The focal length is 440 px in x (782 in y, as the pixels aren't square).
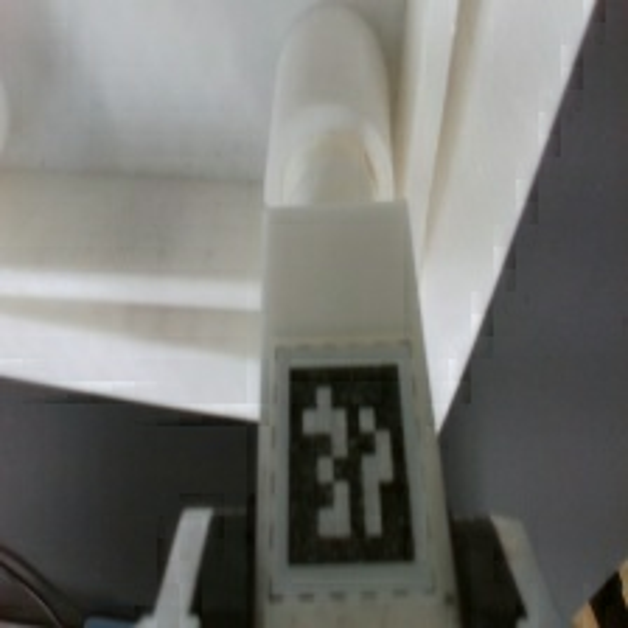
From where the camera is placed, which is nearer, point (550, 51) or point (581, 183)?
point (550, 51)

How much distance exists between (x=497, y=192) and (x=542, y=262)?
6.5 cm

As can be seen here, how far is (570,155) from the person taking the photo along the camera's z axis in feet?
0.47

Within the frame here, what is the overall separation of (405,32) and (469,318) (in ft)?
0.16

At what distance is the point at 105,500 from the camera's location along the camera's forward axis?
0.826 ft

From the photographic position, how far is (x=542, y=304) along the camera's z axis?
0.17 m

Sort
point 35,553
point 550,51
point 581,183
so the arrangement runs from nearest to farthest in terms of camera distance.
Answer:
point 550,51 < point 581,183 < point 35,553

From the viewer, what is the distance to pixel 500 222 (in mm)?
114

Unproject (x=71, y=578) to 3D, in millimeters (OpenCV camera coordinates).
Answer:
(-168, 103, 303)

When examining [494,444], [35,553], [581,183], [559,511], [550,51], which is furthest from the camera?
[35,553]

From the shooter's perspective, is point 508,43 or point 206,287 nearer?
point 508,43

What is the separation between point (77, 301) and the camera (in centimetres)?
14.0

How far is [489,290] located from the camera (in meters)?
0.12

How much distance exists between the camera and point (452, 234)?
11.7cm

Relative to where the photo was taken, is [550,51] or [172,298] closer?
[550,51]

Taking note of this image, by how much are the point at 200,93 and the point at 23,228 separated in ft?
0.19

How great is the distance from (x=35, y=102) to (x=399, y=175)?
111 millimetres

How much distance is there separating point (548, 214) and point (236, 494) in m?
0.17

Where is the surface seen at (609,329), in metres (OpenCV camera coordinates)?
(0.116, 0.005, 0.177)

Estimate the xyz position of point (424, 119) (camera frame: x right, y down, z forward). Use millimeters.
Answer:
(25, -25, 104)

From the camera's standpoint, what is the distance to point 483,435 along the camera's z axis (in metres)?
0.21

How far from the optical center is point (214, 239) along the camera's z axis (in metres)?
0.14

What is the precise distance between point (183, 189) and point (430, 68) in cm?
8.2
